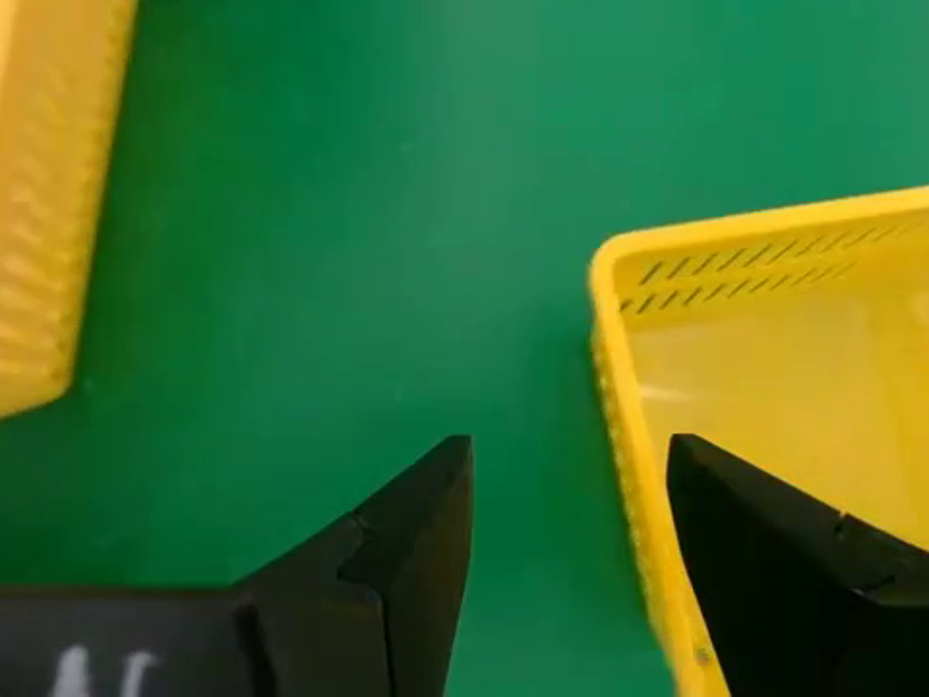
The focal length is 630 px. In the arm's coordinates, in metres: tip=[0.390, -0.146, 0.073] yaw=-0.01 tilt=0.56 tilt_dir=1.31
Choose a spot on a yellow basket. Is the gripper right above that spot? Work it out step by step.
Yellow basket: pixel (6, 66)
Spot straight below the gripper: (517, 461)
Gap right in the image ≈ -0.101 m
Gap up in the image ≈ 0.068 m
Image right, in the arm's axes = (cos(yaw), sin(yaw)) = (cos(-0.01), sin(-0.01)) = (1.000, -0.010)
Image up, in the arm's axes = (-sin(yaw), cos(yaw)) = (0.010, 1.000)
Move = gap right × image right + gap up × image up = -0.101 × (1.000, -0.010) + 0.068 × (0.010, 1.000) = (-0.100, 0.069) m
Goal = tip + move = (0.390, -0.146) + (-0.100, 0.069) = (0.290, -0.077) m
Distance to move = √((-0.100)² + 0.069²) = 0.121 m
Lined up (within 0.02 m)? 0.121 ≥ 0.02, so no
